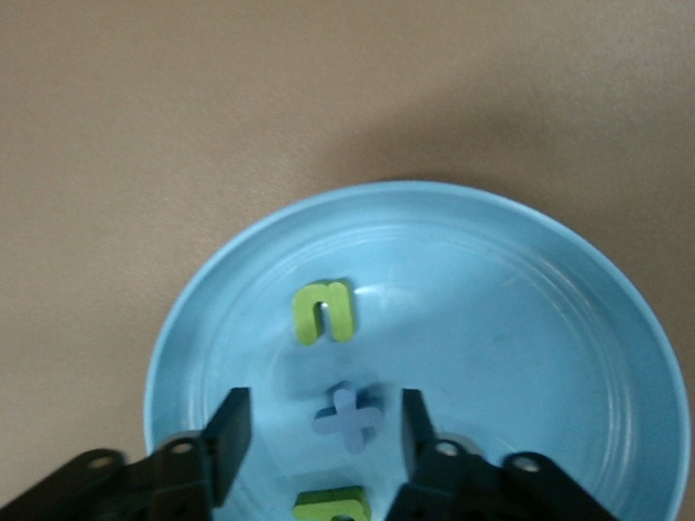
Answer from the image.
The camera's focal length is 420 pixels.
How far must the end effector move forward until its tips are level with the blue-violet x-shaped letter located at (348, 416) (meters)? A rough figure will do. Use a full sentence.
The remaining forward travel before the fingers are even with the blue-violet x-shaped letter located at (348, 416) is 0.01 meters.

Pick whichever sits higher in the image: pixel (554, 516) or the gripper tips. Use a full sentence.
The gripper tips are higher in the image.

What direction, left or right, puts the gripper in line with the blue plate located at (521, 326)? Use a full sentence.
To center on the blue plate located at (521, 326), the arm must translate right.

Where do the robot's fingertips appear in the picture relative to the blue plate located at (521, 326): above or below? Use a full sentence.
The robot's fingertips appear below the blue plate located at (521, 326) in the picture.

